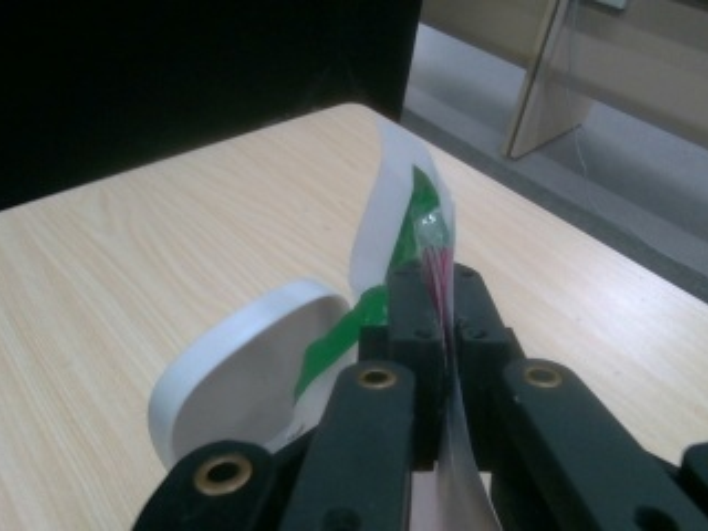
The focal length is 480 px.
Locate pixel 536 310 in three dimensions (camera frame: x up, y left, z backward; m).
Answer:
(-0.038, -0.154, -0.395)

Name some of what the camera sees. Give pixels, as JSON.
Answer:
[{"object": "white-and-red pouch", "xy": [403, 222]}]

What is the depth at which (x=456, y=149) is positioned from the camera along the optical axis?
73.27 inches

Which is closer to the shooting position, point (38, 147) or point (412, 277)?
point (412, 277)

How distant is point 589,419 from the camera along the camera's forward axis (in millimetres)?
59

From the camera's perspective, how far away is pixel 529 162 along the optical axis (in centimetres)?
184.1

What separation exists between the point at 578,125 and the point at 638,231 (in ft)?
2.193

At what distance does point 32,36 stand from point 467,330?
3.045 feet

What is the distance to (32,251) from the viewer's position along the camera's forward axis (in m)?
0.400

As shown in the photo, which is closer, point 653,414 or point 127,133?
point 653,414

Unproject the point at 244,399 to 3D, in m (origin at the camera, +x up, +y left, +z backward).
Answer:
(-0.043, 0.035, -0.157)

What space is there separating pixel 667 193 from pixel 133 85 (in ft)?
5.981

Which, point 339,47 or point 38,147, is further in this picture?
point 339,47

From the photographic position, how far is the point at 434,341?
8.0 centimetres

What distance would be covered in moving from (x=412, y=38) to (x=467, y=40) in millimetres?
466

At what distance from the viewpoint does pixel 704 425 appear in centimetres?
32.6

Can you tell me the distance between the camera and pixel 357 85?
1325mm

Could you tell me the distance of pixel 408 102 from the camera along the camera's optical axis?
82.74 inches
